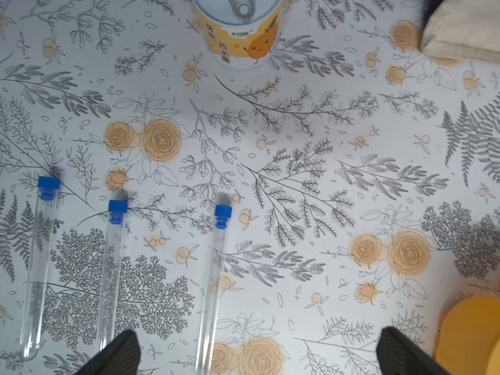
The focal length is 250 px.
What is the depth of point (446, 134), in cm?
24.1
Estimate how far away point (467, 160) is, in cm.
24.1
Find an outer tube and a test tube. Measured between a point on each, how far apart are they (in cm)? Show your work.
Outer tube: pixel (212, 295), depth ≈ 23.1 cm
Test tube: pixel (48, 183), depth ≈ 22.8 cm
Gap in the image plane ≈ 18.0 cm
Depth gap = 23.1 − 22.8 = 0.3 cm
Distance = √(gap in the image plane² + depth gap²) = √(18.0² + 0.3²) = 18.0 cm
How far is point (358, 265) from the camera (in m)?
0.24
